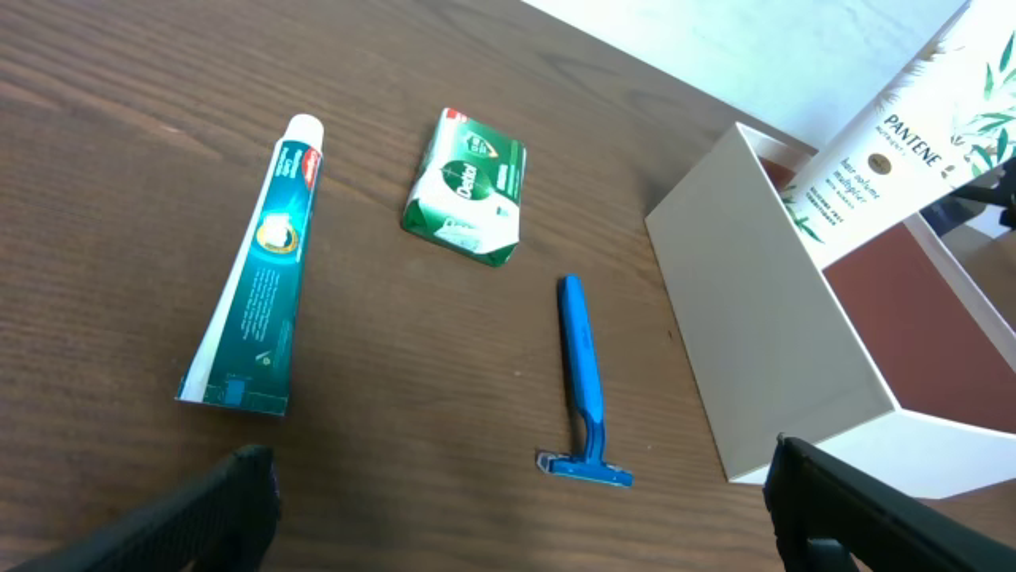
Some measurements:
**Question:** In the robot's view, is the green soap packet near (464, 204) wider than 10 cm?
[1] Yes
[2] No
**Answer:** 2

**Question:** So if the green soap packet near (464, 204) were to go to where the razor near (583, 467) is, what's that move in the camera's left/right, up/down and forward/back?
[1] right by 5.4 cm, down by 11.7 cm and back by 3.8 cm
[2] left by 5.4 cm, down by 11.7 cm and back by 3.8 cm
[3] left by 5.4 cm, up by 11.7 cm and back by 3.8 cm
[4] right by 5.4 cm, up by 11.7 cm and back by 3.8 cm
**Answer:** 1

